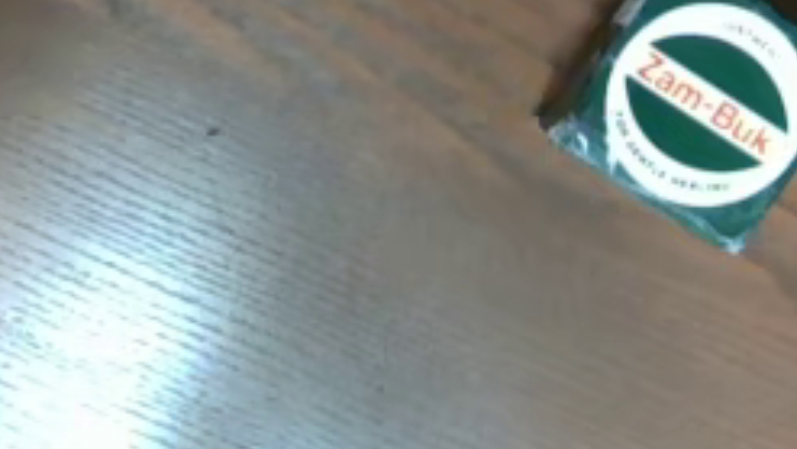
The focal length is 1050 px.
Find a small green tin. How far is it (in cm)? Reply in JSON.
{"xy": [708, 95], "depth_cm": 28.8}
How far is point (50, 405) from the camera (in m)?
0.339
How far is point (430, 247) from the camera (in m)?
0.324
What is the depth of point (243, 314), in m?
0.331
